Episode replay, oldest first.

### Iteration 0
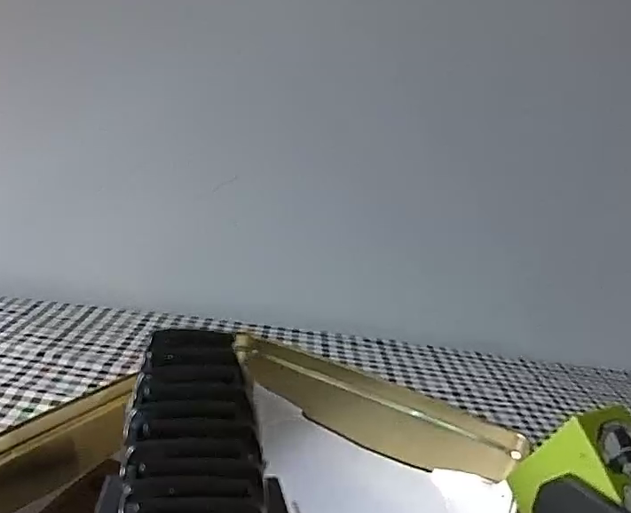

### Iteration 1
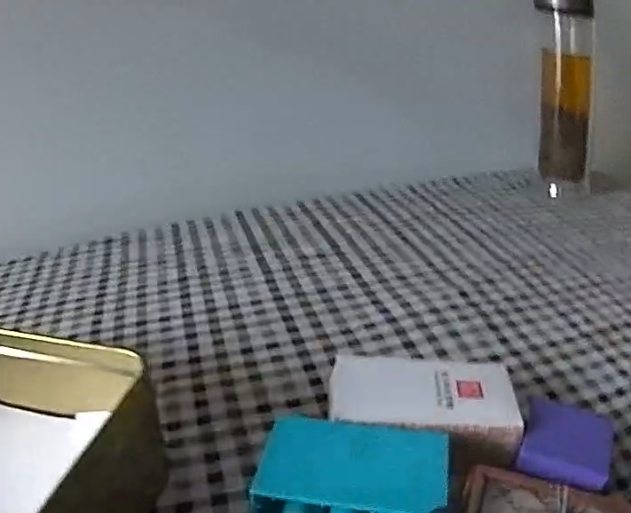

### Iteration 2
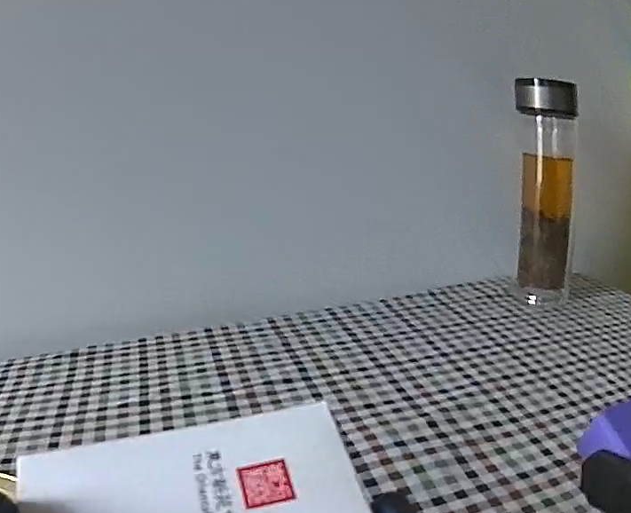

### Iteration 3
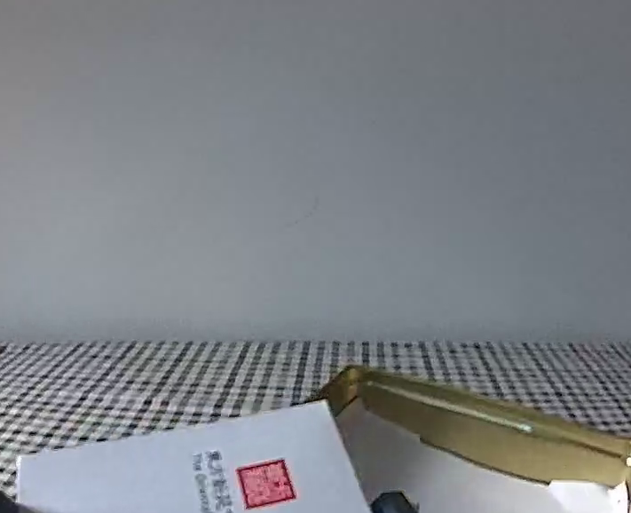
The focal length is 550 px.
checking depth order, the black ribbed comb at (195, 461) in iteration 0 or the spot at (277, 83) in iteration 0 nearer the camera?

The black ribbed comb at (195, 461) in iteration 0.

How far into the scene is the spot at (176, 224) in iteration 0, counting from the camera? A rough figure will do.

49 centimeters.

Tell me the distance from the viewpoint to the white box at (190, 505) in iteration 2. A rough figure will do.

10 centimeters.

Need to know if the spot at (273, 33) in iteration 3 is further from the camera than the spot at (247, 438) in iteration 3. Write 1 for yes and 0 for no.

1

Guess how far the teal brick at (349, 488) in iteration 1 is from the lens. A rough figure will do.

15 centimeters.

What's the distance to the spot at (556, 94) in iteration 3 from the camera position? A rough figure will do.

46 centimeters.

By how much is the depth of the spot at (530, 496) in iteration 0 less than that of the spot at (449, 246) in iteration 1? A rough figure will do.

26 centimeters.

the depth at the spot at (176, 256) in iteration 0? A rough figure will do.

50 centimeters.

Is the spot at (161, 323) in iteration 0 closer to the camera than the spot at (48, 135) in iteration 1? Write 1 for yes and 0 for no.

0

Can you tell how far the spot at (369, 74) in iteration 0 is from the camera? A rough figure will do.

48 centimeters.

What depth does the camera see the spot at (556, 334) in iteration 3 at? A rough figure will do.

51 centimeters.

